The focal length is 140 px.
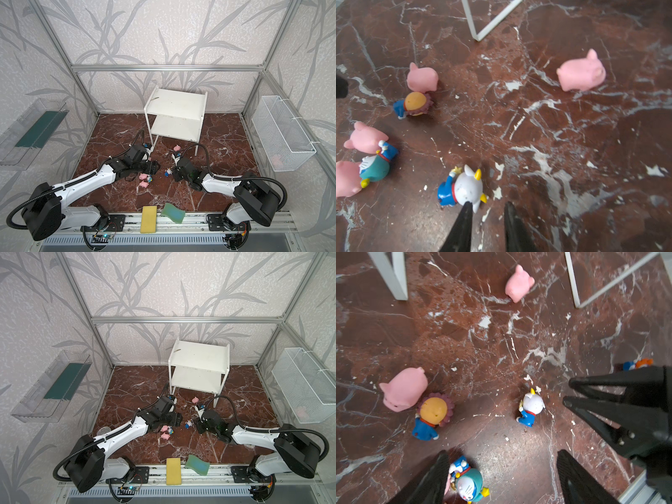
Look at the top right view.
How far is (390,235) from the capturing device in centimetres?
13.8

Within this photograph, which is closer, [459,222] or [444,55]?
[459,222]

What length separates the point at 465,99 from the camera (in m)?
0.19

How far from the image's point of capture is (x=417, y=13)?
0.28 metres

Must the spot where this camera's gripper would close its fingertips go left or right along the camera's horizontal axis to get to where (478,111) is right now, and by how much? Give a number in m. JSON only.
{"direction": "left", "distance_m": 0.021}

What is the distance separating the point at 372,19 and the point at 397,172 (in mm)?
351

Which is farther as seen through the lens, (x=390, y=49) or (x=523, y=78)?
(x=390, y=49)

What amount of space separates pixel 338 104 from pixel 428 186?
22.8 cm

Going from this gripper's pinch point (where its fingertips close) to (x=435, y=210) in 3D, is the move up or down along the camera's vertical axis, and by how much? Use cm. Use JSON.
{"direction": "down", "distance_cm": 3.4}

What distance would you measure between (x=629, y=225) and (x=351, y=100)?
0.39 m

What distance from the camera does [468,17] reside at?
0.633 ft

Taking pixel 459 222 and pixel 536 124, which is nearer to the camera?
pixel 459 222

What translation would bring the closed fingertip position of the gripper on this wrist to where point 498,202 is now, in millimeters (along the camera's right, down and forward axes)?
(6, 21, 50)

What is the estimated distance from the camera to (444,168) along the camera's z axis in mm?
159

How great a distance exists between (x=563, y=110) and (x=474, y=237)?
0.16 meters

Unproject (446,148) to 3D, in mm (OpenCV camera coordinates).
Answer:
(-71, 26, 167)

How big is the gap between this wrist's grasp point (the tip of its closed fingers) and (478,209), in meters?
0.06

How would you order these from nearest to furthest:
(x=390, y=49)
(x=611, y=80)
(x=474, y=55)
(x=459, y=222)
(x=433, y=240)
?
(x=459, y=222) < (x=433, y=240) < (x=611, y=80) < (x=474, y=55) < (x=390, y=49)

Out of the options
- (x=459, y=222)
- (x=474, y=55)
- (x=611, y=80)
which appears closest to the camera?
(x=459, y=222)

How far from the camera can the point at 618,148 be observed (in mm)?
154

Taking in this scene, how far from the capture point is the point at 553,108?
0.17m

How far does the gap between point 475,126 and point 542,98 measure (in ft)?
0.29

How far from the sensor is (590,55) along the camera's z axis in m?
0.16

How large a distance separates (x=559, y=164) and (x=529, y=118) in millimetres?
55

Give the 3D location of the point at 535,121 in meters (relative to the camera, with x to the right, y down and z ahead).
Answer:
(0.035, -0.005, 0.171)

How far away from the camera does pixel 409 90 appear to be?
20.5 centimetres

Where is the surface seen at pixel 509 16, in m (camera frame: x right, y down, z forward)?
(0.009, -0.171, 0.239)
